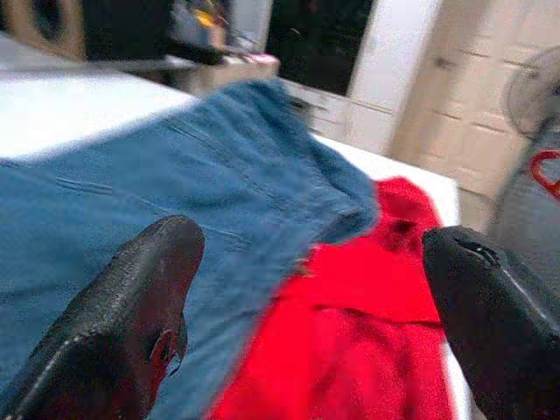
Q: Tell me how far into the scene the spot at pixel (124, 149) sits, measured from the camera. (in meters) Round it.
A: It's 0.27 m away.
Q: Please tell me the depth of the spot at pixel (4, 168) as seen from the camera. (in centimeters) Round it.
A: The depth is 22 cm.
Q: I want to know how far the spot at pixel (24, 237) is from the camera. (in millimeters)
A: The depth is 154 mm.
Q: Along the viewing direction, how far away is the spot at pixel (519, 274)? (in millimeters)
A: Depth: 68 mm.
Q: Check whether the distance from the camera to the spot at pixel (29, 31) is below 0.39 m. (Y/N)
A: N
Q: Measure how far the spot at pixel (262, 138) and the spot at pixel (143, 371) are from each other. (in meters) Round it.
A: I get 0.29 m.
